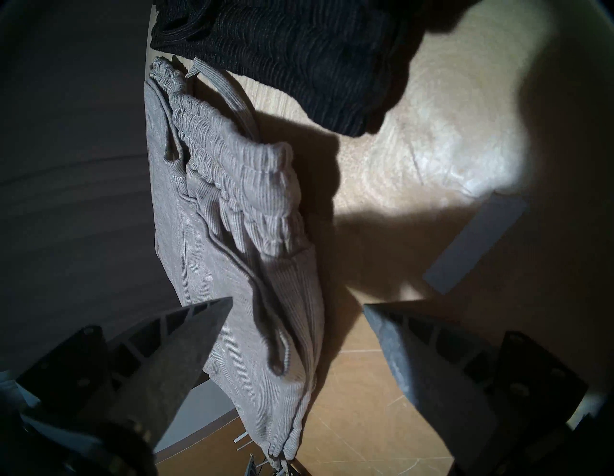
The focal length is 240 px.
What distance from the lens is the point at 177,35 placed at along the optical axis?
4.60 inches

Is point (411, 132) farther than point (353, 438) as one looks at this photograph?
No

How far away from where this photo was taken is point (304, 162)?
0.118 m

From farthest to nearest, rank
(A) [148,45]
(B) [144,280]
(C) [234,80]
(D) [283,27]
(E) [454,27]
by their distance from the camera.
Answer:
(B) [144,280], (A) [148,45], (C) [234,80], (D) [283,27], (E) [454,27]

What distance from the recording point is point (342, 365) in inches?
5.60

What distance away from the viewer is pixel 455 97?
63 mm

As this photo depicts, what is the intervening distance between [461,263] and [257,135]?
0.395 feet

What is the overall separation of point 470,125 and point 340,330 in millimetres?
118

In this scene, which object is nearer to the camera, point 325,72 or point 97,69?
point 325,72

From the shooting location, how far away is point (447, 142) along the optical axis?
2.72 inches

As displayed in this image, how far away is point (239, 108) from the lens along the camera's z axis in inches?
5.14

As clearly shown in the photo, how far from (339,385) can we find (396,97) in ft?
0.551

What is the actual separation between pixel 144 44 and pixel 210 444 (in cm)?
210.0

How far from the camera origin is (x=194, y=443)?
3.923 feet

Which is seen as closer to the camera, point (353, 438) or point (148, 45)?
point (353, 438)

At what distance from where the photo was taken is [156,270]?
49.89 inches

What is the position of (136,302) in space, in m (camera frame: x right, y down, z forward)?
(-1.024, 0.406, 1.316)

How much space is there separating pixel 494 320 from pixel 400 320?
0.108ft

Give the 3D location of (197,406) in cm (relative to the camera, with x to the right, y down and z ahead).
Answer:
(-58.4, 93.2, 114.0)

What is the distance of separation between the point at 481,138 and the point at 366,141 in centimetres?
4.1

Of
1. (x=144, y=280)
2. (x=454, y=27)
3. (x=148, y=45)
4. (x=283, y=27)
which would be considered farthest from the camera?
(x=144, y=280)

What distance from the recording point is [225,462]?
1.255 metres

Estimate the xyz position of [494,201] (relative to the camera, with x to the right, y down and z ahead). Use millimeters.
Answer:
(58, -11, 63)
